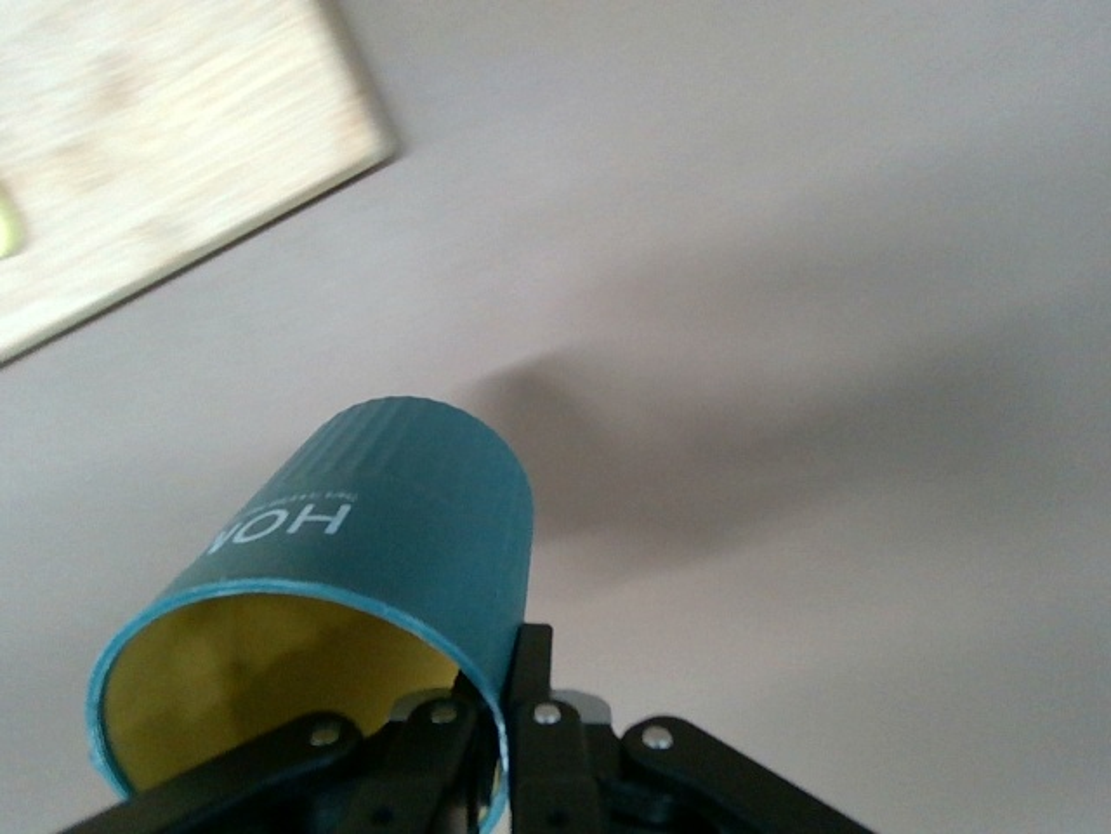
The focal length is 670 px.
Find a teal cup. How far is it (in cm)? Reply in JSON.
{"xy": [368, 581], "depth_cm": 11.3}
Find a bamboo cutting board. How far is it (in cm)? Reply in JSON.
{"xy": [167, 125], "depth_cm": 25.3}
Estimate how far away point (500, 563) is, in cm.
14.4
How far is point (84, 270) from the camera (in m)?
0.274
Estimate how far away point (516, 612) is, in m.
0.147
